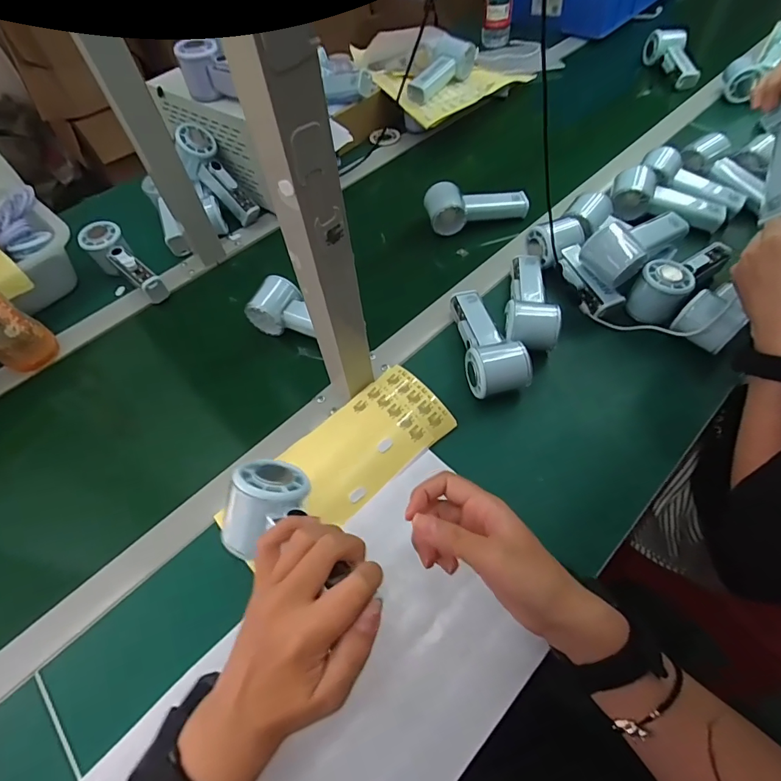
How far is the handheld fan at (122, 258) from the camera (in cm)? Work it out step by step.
Edge pixels: (87, 224), (163, 302)
True span ≈ 15.9 cm
Span in the image = √((163 - 87)² + (302 - 224)²) = 109 px
Focal length ≈ 430 px
Depth = focal length · true span / span in the image = 430 · 15.9 / 109 = 62.7 cm
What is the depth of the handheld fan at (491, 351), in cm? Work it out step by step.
Edge pixels: (473, 290), (501, 393)
True span ≈ 12.7 cm
Span in the image = √((501 - 473)² + (393 - 290)²) = 107 px
Depth = focal length · true span / span in the image = 430 · 12.7 / 107 = 51.0 cm
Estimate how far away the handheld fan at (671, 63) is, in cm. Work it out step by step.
Edge pixels: (677, 28), (677, 90)
True span ≈ 12.2 cm
Span in the image = 90 - 28 = 62 px
Depth = focal length · true span / span in the image = 430 · 12.2 / 62 = 84.6 cm
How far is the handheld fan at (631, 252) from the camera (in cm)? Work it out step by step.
Edge pixels: (592, 274), (673, 212)
True span ≈ 12.7 cm
Span in the image = √((673 - 592)² + (274 - 212)²) = 102 px
Depth = focal length · true span / span in the image = 430 · 12.7 / 102 = 53.5 cm
